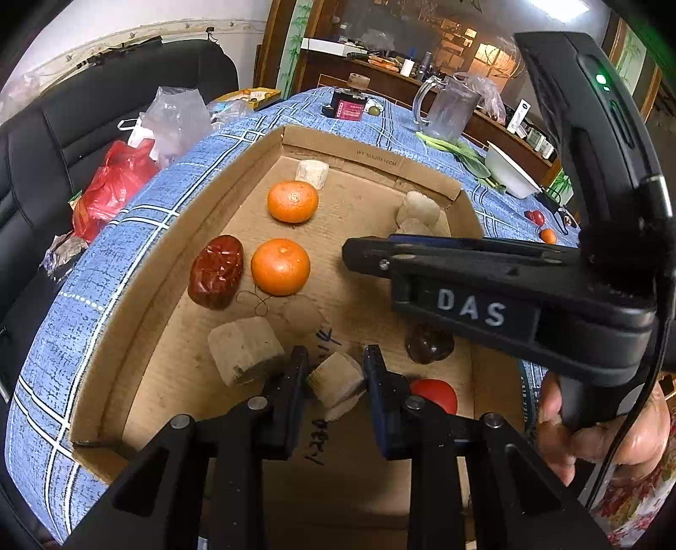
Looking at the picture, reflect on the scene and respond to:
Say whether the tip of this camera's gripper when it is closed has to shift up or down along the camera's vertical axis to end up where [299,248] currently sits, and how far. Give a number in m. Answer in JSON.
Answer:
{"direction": "up", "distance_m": 0.055}

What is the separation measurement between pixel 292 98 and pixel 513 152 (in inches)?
35.51

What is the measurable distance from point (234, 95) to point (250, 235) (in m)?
1.11

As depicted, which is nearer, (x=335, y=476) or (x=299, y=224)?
(x=335, y=476)

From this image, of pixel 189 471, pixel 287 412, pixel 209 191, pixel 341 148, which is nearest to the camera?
pixel 189 471

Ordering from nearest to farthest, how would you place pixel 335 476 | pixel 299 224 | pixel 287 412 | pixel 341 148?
pixel 287 412 < pixel 335 476 < pixel 299 224 < pixel 341 148

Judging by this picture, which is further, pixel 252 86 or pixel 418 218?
pixel 252 86

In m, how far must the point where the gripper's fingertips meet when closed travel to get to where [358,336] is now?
0.02

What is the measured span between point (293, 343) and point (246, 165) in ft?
0.47

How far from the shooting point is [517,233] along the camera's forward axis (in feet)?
1.00

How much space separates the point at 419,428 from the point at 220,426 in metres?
0.06

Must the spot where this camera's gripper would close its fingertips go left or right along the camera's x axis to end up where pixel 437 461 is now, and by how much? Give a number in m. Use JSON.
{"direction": "right", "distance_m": 0.025}

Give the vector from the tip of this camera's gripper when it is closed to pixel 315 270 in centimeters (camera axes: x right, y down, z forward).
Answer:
(-1.4, -4.4, 3.7)

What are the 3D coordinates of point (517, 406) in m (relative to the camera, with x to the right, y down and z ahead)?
(0.103, 0.069, 0.109)

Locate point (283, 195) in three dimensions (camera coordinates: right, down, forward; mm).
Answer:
(-35, -60, 163)

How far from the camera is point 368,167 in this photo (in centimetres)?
25.2

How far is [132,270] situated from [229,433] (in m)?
0.12

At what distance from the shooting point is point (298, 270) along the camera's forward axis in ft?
0.45

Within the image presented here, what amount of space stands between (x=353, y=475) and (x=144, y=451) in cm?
9.4

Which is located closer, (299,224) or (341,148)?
(299,224)

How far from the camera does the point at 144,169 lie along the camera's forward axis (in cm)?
43.0

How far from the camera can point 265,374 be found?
0.357 ft

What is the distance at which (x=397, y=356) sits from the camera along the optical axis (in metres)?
0.15

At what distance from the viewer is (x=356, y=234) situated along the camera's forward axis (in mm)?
200

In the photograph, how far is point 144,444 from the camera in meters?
0.08

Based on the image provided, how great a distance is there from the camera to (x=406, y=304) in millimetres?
73

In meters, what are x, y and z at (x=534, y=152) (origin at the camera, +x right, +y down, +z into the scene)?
(0.798, -0.534, 0.720)
